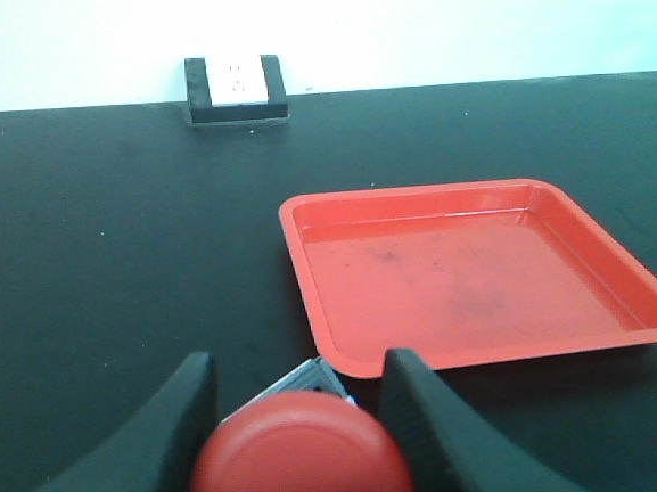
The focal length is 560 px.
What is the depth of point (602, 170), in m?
0.77
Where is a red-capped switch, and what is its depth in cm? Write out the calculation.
Position in the image: (302, 472)
Edge pixels: (195, 468), (407, 468)
Apparent size = 407 - 195 = 212 px
Physical size ≈ 3.6 cm
Depth = focal length * physical size / apparent size = 560 * 3.6 / 212 = 9.5 cm
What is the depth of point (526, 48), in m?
1.00
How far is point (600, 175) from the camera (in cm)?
75.0
